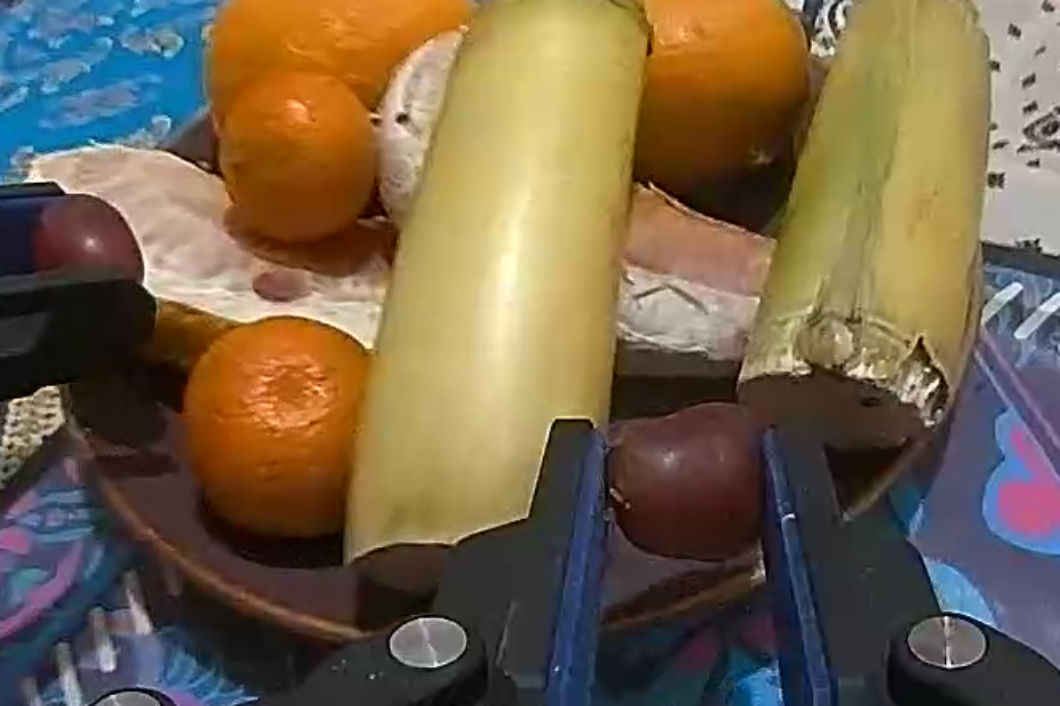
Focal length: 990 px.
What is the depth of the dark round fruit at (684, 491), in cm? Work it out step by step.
Physical span ≈ 1.8 cm
Endpoints: (684, 410), (684, 557)
Apparent span = 557 - 410 = 147 px
Depth = focal length * physical span / apparent span = 990 * 1.8 / 147 = 12.1 cm
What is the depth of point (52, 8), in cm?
34.4
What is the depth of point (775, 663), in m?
0.151
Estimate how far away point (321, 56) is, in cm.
20.2
